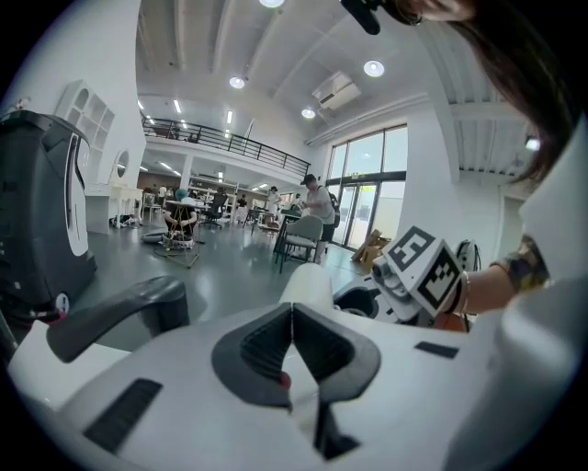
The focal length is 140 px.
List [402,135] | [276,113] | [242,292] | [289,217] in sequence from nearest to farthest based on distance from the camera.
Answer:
1. [242,292]
2. [289,217]
3. [402,135]
4. [276,113]

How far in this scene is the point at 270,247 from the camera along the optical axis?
2844 mm

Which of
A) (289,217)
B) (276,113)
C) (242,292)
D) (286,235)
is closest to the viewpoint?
(242,292)

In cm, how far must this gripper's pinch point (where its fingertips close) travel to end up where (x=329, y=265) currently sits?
249.0

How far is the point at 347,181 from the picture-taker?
452.1cm

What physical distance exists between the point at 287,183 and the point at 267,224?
3678 millimetres

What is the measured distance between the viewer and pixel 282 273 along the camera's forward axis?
1.727 metres

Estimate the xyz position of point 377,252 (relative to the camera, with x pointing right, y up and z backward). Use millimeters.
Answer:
(1825, -369, -2721)

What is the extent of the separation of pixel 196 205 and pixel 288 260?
157.0 centimetres

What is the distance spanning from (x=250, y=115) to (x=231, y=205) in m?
3.721

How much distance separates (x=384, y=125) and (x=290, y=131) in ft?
12.236

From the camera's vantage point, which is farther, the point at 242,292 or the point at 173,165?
the point at 173,165

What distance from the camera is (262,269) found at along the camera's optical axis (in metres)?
1.694

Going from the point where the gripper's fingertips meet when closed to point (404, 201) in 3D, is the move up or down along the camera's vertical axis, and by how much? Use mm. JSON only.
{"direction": "up", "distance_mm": 867}

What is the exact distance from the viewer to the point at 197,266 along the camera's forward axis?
1318 millimetres

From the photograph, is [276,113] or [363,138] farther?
[276,113]

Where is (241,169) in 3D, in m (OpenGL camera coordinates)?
(-1.967, 2.512, -4.824)

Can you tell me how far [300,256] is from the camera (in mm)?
2520

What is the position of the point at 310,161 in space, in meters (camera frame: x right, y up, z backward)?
(0.835, 3.401, -5.890)

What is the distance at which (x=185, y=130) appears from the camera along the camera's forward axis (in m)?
3.707

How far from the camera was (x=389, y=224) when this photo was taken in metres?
3.301

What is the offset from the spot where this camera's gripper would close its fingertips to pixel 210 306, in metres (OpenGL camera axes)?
(-0.587, -0.452, -0.726)

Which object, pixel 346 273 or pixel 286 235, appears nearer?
pixel 286 235

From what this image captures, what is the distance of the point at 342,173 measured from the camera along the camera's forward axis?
15.548ft

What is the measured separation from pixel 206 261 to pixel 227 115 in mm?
6487

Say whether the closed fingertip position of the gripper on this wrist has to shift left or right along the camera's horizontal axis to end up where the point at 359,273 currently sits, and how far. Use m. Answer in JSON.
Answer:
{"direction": "right", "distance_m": 1.173}

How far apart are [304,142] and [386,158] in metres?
3.753
